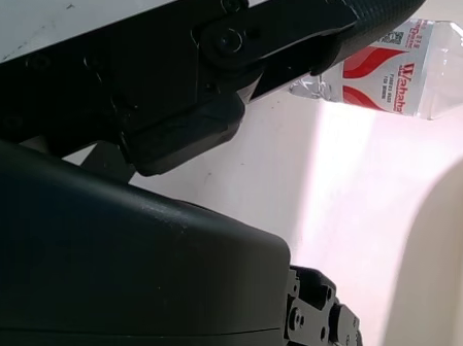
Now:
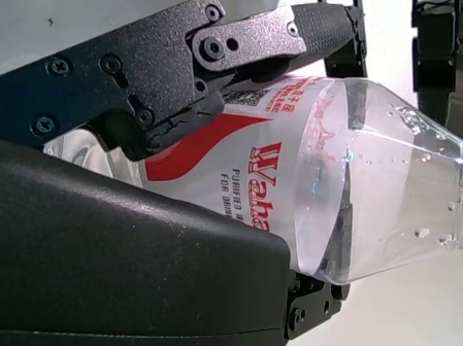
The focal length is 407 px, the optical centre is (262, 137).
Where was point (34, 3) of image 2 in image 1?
out of view
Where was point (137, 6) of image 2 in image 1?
out of view
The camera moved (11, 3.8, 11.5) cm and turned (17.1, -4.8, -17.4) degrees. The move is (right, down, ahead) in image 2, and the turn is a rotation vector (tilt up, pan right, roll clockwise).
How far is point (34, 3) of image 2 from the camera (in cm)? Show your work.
Same point in image 1: out of view, so can't triangulate
Depth by eye ≈ 14.7 cm
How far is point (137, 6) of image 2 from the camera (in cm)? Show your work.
Same point in image 1: out of view, so can't triangulate
Depth by eye ≈ 18.3 cm
